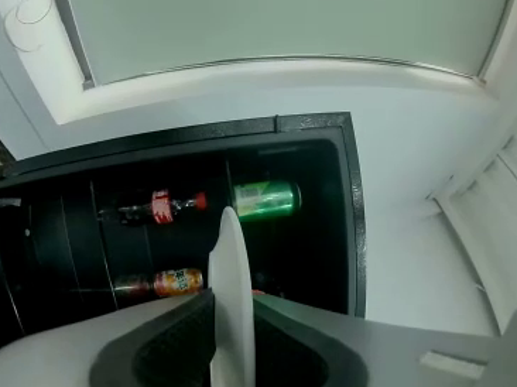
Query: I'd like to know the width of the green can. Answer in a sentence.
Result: The breadth of the green can is about 2.4 inches.
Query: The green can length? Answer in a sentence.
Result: From one end to the other, the green can is roughly 4.3 inches.
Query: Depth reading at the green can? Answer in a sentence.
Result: As far as I can tell, the green can is 12.9 inches from the camera.
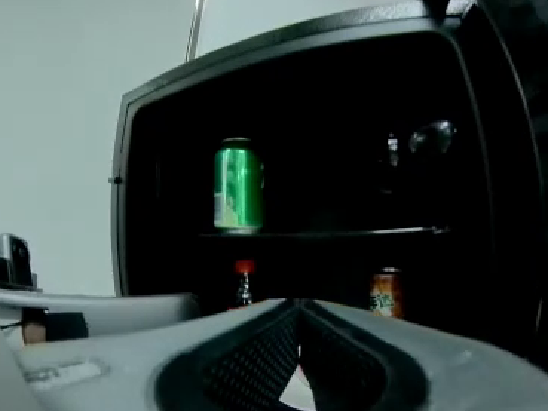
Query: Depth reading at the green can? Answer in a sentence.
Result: As far as I can tell, the green can is 10.0 inches from the camera.
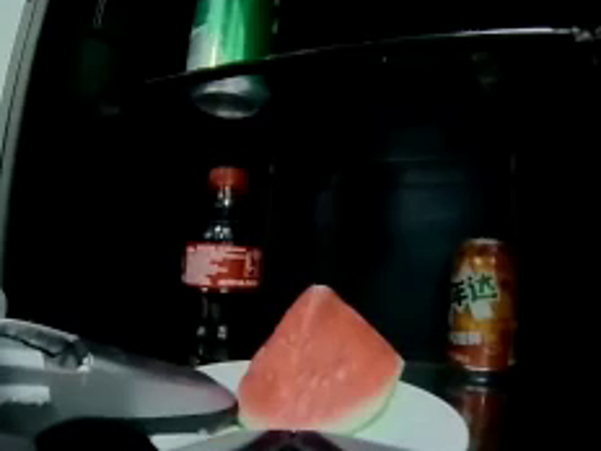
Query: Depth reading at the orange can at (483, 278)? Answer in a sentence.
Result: As far as I can tell, the orange can at (483, 278) is 11.7 inches from the camera.
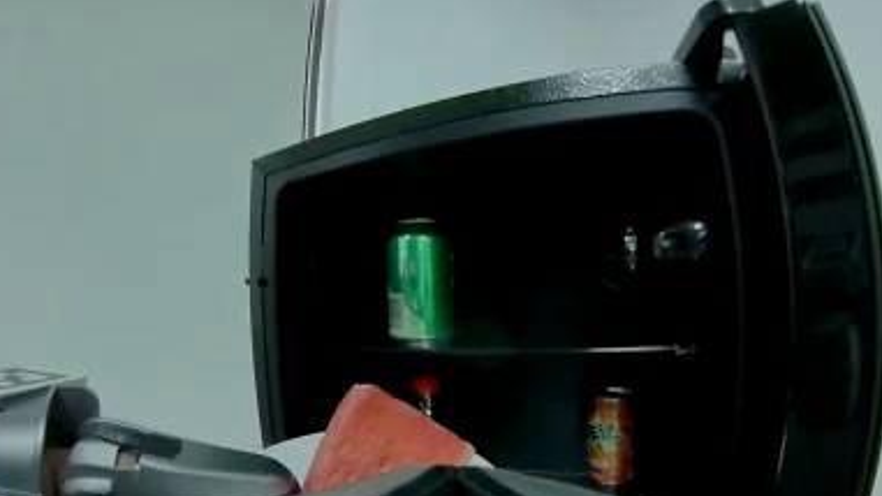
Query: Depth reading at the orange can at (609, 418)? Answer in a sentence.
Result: As far as I can tell, the orange can at (609, 418) is 14.9 inches from the camera.
